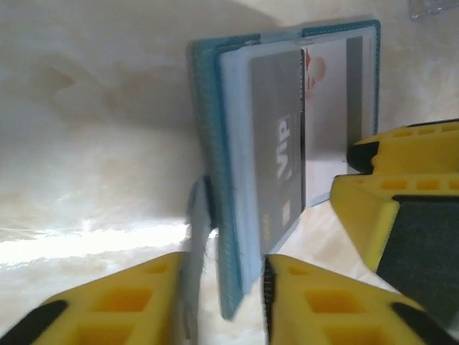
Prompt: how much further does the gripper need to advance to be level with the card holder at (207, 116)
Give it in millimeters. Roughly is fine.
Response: Approx. 29 millimeters.

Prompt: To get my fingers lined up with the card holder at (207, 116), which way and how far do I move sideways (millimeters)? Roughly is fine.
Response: 7 millimeters to the left.

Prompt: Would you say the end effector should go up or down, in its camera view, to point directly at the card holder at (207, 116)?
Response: Up.

